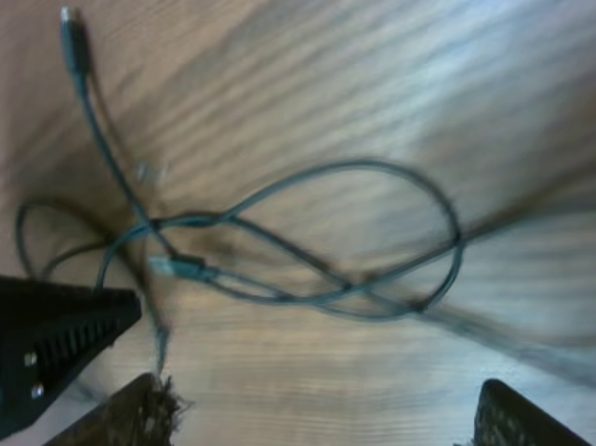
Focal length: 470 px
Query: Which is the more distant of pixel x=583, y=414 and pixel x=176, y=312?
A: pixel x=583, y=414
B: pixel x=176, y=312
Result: B: pixel x=176, y=312
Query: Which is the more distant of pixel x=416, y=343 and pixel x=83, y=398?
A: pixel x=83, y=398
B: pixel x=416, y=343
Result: A: pixel x=83, y=398
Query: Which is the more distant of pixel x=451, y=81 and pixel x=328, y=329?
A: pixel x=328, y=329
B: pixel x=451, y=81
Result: A: pixel x=328, y=329
